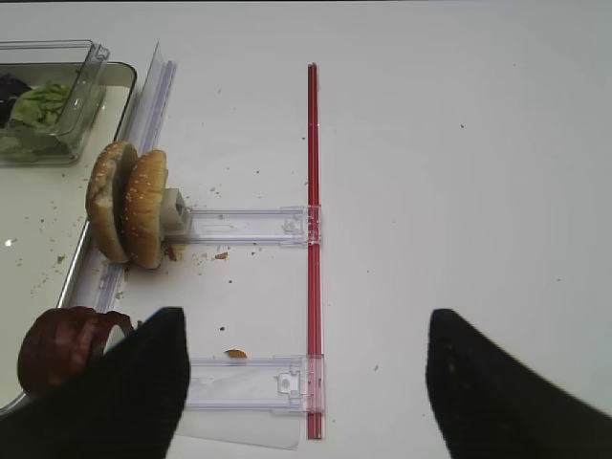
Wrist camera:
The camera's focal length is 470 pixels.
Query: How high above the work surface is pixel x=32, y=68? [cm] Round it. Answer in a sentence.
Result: Its height is 2 centimeters.
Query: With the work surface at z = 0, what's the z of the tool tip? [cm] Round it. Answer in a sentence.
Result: The tips are 22 centimeters up.
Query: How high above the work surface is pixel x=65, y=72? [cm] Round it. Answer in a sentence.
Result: It's 2 centimeters up.
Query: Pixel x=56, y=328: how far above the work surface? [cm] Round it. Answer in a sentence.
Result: It's 7 centimeters up.
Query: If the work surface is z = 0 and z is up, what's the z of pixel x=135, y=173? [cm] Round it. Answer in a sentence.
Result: Its height is 8 centimeters.
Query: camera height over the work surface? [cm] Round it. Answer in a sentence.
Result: The camera is at 34 centimeters.
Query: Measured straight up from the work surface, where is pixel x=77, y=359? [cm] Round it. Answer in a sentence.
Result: It's 6 centimeters up.
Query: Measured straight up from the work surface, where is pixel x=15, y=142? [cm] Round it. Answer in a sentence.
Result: It's 2 centimeters up.
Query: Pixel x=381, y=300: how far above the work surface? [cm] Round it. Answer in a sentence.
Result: It's 0 centimeters up.
